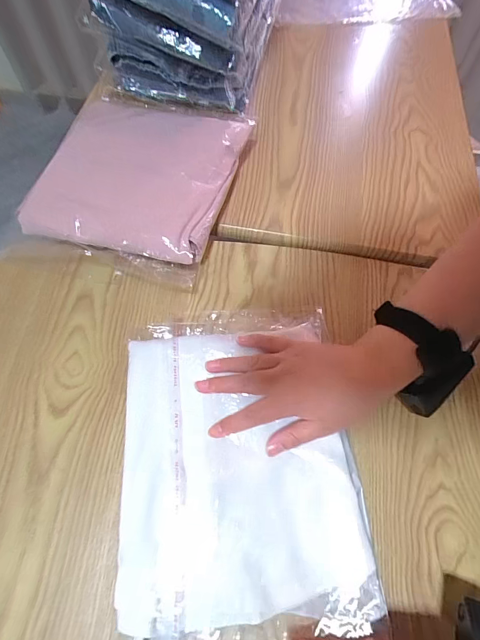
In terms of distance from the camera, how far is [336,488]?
29.7 centimetres

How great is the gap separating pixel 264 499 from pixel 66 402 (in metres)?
0.208

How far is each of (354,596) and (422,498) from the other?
10.7 cm

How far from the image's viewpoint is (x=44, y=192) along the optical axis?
1.272ft

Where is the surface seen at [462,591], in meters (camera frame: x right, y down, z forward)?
(0.186, 0.227, 0.289)

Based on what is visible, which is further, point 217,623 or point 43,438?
point 43,438

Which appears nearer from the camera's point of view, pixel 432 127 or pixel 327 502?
pixel 327 502

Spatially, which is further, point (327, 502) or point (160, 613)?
point (327, 502)

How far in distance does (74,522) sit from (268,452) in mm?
177

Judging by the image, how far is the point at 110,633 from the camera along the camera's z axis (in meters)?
0.268

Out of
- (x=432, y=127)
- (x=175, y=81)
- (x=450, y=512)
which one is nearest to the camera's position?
(x=450, y=512)

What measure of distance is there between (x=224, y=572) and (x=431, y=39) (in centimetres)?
90.3

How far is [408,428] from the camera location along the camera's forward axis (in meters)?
0.345

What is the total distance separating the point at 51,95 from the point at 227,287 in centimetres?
169.2

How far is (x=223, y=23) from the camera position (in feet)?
1.295

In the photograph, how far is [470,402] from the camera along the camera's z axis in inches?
14.39

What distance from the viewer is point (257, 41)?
514mm

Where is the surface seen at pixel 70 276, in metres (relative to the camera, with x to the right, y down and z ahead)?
(-0.196, -0.050, 0.401)

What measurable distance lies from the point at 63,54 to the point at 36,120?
14.74 inches

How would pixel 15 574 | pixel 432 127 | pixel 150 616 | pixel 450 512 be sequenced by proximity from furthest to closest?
pixel 432 127 → pixel 450 512 → pixel 15 574 → pixel 150 616

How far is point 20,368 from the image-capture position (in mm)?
355

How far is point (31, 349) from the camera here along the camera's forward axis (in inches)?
14.35

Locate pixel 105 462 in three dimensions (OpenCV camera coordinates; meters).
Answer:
(-0.123, 0.131, 0.317)
